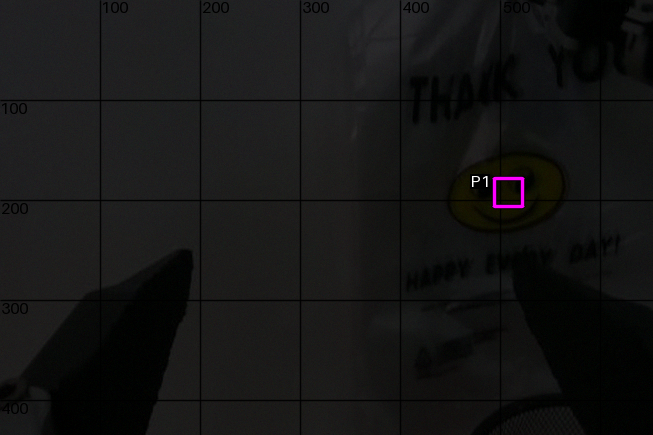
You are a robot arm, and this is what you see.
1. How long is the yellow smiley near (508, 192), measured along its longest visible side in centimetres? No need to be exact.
approximately 12 cm
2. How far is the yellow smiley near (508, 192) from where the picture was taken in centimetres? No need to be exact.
approximately 39 cm
